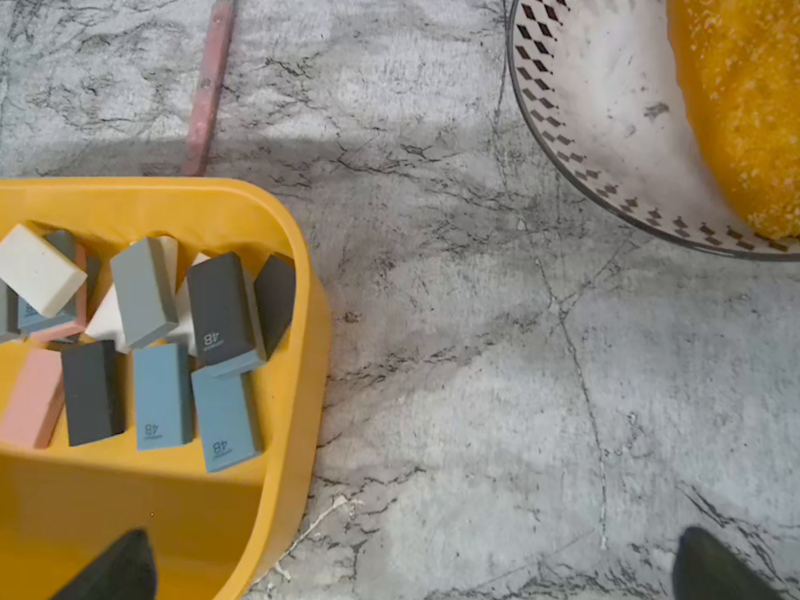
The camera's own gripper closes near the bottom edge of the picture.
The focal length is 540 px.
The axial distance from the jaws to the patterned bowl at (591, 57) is 23.6 cm.
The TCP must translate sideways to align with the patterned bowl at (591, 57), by 8.9 cm to the right.
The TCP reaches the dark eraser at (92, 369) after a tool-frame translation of 16.1 cm to the left, 7.4 cm down and 15.0 cm forward.
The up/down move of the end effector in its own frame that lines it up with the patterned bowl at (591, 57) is 5.2 cm up.
